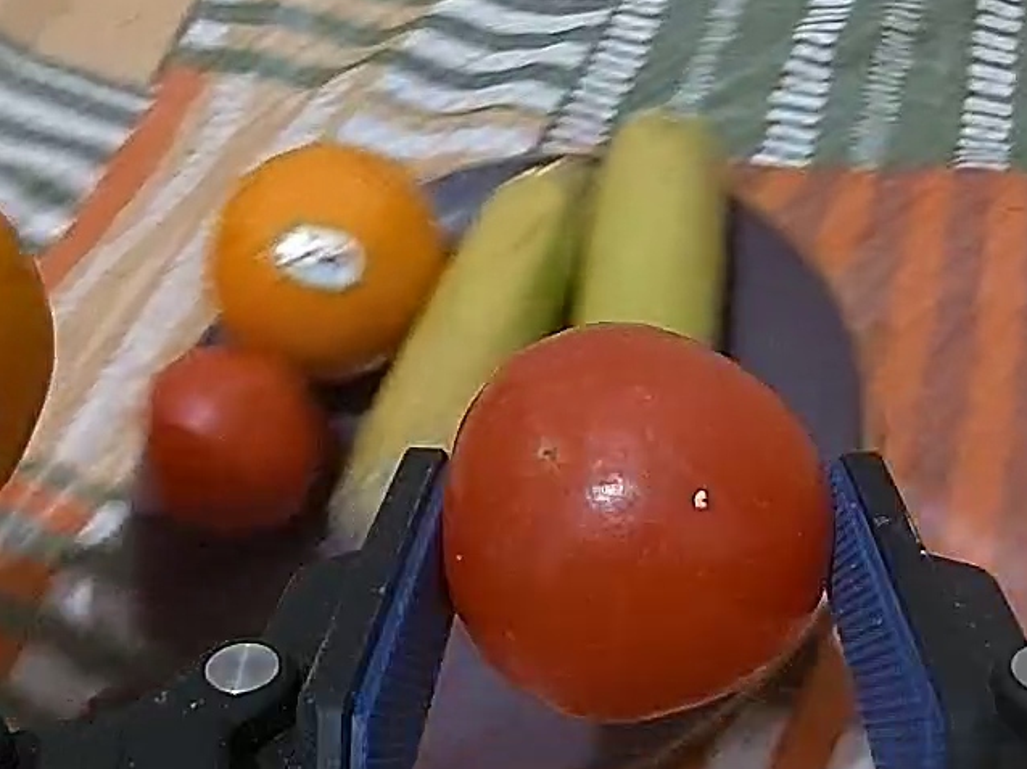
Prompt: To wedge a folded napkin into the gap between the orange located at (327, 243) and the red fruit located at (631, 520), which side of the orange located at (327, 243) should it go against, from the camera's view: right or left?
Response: right

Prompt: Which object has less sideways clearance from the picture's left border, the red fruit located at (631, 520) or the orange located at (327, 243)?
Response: the orange

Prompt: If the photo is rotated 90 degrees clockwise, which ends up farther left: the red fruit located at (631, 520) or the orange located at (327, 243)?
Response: the red fruit

